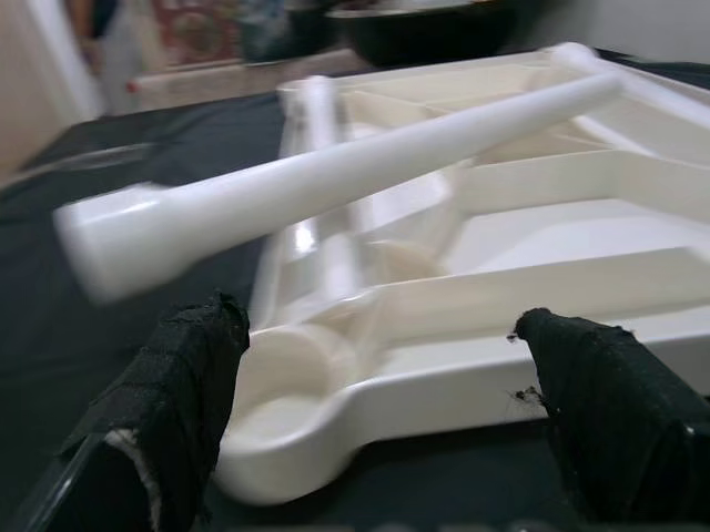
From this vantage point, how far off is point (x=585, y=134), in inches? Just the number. 11.8
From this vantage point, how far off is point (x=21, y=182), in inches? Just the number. 17.0
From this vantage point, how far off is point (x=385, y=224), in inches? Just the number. 9.3
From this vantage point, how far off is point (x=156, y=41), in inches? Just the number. 36.3
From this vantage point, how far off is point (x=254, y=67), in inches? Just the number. 36.9
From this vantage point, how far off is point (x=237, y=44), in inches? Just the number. 36.7
